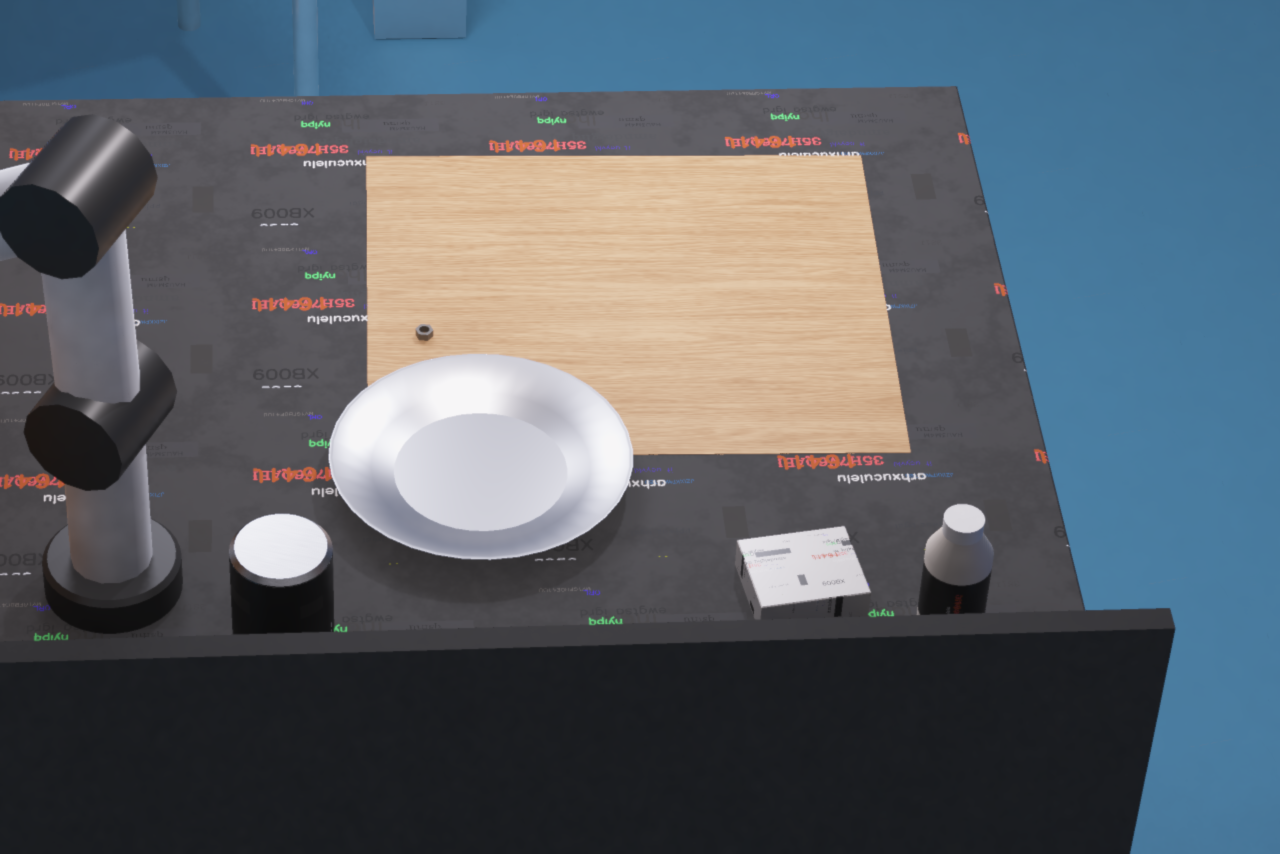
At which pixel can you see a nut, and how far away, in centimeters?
(424, 329), 294.7 centimeters

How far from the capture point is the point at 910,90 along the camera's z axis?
3222 millimetres

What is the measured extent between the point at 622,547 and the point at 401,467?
188 millimetres

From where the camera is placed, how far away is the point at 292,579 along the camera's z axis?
2.58 metres

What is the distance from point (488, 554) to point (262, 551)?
206 millimetres

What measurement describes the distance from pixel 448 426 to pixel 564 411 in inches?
3.62

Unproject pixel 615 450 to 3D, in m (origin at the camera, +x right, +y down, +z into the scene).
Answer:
(-0.019, 0.018, 2.827)

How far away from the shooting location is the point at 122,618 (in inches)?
105.06

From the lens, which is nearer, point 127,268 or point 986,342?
point 127,268

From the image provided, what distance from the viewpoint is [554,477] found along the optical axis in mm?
2822

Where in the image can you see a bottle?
(957,565)

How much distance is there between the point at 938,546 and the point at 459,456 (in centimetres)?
40.2

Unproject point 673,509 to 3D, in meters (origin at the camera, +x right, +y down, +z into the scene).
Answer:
(0.026, 0.064, 2.808)

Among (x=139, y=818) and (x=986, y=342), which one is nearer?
(x=139, y=818)

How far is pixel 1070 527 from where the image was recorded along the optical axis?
12.776 feet

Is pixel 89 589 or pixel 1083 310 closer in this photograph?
pixel 89 589

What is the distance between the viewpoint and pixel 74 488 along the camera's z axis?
8.592 ft

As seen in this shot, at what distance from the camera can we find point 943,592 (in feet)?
8.78

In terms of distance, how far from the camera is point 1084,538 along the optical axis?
3.88 metres
